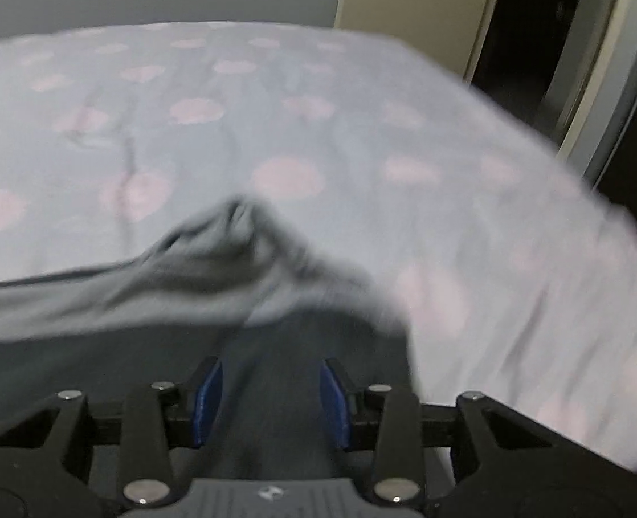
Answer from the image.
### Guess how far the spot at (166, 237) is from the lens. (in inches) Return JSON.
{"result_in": 13.0}

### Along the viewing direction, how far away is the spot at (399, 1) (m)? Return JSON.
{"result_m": 1.723}

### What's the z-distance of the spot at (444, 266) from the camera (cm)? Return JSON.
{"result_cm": 39.3}

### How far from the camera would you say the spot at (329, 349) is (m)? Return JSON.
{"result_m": 0.266}

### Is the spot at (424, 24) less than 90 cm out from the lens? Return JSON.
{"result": false}

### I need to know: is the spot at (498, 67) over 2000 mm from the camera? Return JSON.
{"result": true}

